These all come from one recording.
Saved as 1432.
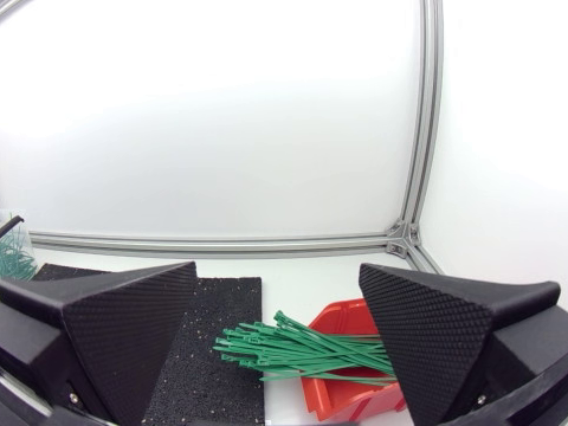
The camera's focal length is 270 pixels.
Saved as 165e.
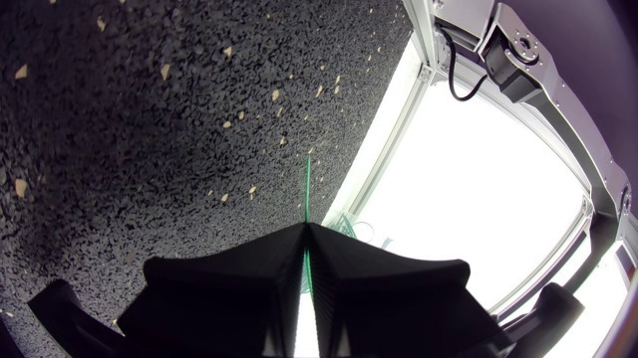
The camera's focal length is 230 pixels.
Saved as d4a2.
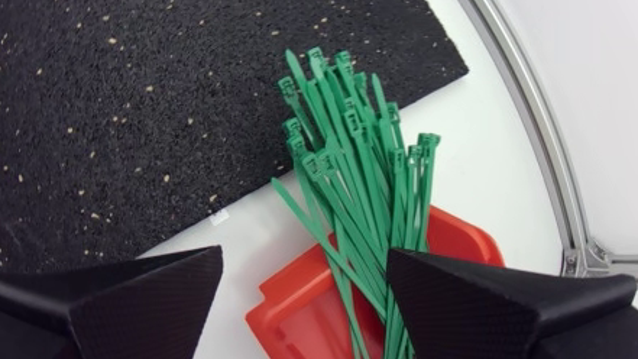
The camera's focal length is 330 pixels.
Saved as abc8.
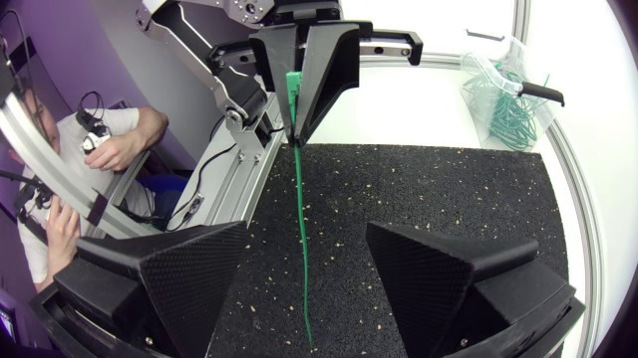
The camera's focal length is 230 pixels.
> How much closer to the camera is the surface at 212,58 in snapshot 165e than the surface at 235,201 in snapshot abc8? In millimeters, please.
330 millimetres.
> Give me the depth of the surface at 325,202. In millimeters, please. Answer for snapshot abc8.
Roughly 372 millimetres.
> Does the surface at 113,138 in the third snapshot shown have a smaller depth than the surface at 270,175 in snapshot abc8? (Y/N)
Y.
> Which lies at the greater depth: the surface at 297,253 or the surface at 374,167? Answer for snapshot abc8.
The surface at 374,167.
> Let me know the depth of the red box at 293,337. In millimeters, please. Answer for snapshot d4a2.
Roughly 253 millimetres.
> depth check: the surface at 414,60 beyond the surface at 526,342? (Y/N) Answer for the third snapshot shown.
Y.
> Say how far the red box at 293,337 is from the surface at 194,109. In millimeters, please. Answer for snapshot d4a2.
Roughly 201 millimetres.
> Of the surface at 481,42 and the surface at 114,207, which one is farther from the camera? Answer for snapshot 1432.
The surface at 114,207.
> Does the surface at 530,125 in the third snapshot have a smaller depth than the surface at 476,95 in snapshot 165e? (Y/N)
Y.
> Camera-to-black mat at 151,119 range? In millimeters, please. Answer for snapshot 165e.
Roughly 55 millimetres.
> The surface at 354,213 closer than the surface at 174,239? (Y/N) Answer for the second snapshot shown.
N.
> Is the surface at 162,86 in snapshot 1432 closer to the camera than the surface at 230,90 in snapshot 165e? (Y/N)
N.
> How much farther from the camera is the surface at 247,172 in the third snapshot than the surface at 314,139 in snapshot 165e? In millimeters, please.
82 millimetres.
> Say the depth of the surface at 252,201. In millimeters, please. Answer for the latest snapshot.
Roughly 394 millimetres.
